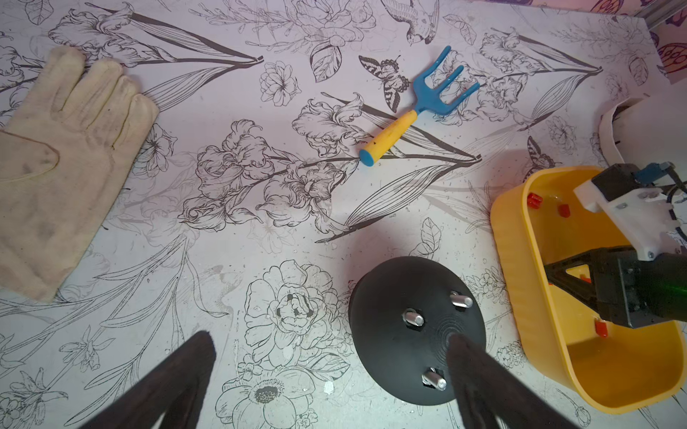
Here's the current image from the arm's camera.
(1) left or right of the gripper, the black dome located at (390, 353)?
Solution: right
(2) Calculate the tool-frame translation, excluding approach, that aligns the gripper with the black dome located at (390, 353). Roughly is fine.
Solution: 0.04 m to the right, 0.08 m down
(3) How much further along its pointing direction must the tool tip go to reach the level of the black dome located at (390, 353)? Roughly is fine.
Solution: roughly 0.05 m
